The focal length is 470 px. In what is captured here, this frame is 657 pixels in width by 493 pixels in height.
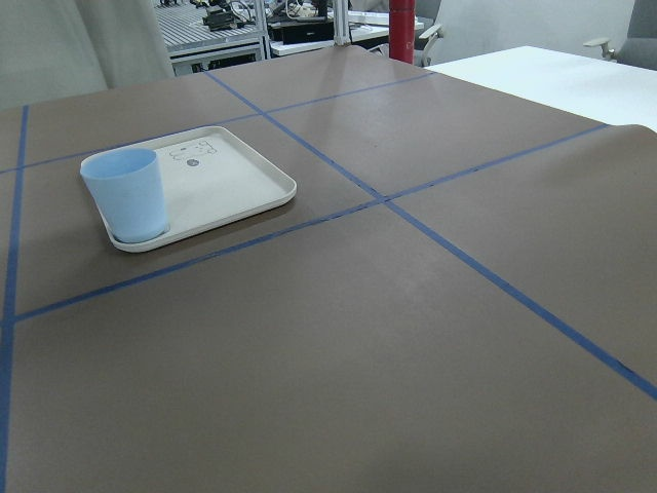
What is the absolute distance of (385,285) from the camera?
0.429m

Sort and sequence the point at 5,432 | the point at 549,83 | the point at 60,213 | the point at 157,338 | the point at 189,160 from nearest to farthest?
the point at 5,432 < the point at 157,338 < the point at 60,213 < the point at 189,160 < the point at 549,83

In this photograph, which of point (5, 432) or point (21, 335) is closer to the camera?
point (5, 432)

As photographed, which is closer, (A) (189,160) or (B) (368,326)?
(B) (368,326)

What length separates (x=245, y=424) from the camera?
0.316 metres

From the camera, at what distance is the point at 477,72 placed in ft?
4.452

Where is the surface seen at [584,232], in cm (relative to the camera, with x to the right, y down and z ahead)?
(25.5, -1.2, 47.4)

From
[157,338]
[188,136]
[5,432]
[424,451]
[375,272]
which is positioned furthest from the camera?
[188,136]

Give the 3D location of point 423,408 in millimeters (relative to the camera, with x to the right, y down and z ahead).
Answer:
(63, 109, 317)

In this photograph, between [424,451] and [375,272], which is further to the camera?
[375,272]

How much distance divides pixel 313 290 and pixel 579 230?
277mm

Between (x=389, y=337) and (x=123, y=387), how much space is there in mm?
203

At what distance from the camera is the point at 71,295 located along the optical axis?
44.9 centimetres

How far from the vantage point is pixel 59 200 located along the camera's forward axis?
0.620 m

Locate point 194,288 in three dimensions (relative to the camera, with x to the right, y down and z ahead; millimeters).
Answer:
(-127, 40, 445)

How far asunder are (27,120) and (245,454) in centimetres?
90.7

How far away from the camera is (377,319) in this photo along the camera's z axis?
1.284 ft

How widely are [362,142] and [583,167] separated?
11.80 inches

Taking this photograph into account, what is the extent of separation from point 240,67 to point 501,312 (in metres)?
0.994

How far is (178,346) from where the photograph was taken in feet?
1.251

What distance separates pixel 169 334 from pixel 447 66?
51.87 inches

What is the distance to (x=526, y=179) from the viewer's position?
1.894 feet

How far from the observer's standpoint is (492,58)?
4.845 feet
